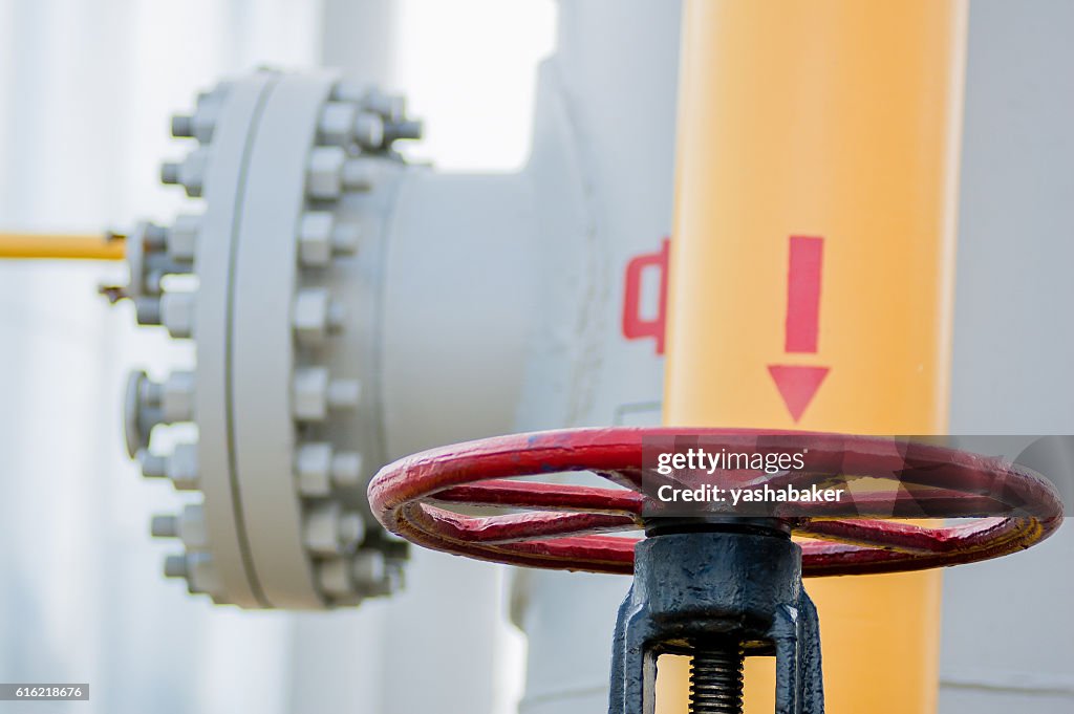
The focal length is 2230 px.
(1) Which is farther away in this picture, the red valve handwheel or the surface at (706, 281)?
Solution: Of the red valve handwheel and the surface at (706, 281), the one with the larger depth is the surface at (706, 281).
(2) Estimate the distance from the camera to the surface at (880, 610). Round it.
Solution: The z-distance from the camera to the surface at (880, 610) is 1.2 meters.
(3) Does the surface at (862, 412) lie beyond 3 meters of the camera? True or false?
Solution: False.
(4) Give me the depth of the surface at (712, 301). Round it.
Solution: Seen from the camera, the surface at (712, 301) lies at a depth of 1.3 meters.
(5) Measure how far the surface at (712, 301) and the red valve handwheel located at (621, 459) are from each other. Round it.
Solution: Measured in 3D, the distance from the surface at (712, 301) to the red valve handwheel located at (621, 459) is 0.4 meters.
